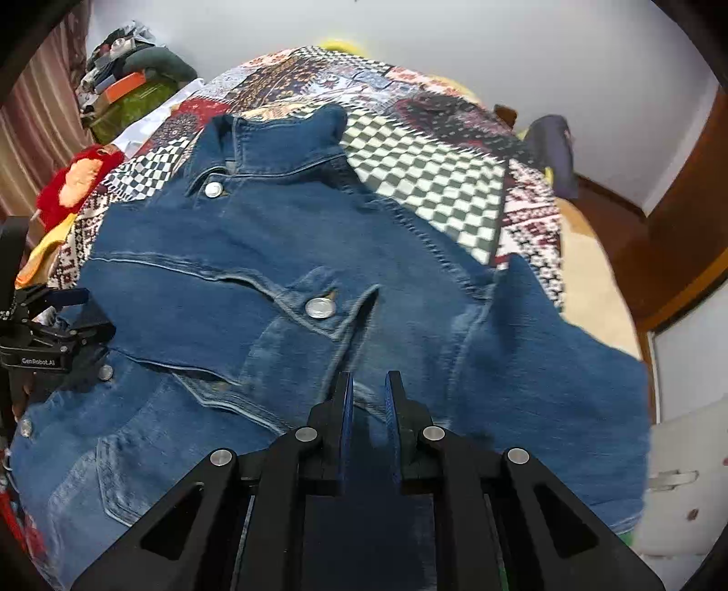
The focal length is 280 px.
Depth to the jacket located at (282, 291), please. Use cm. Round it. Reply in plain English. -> Along the camera's viewing axis, the jacket located at (282, 291) is 19 cm out.
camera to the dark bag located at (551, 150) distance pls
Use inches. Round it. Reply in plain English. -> The dark bag located at (551, 150) is at a depth of 38 in.
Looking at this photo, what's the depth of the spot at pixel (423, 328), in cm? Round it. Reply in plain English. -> The camera sees the spot at pixel (423, 328) at a depth of 18 cm.
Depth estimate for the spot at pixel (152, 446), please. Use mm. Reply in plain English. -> In camera coordinates, the spot at pixel (152, 446) has a depth of 118 mm.
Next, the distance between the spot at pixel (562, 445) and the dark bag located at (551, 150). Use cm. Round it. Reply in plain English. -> The distance of the spot at pixel (562, 445) from the dark bag located at (551, 150) is about 142 cm.
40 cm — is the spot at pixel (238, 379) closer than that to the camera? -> yes
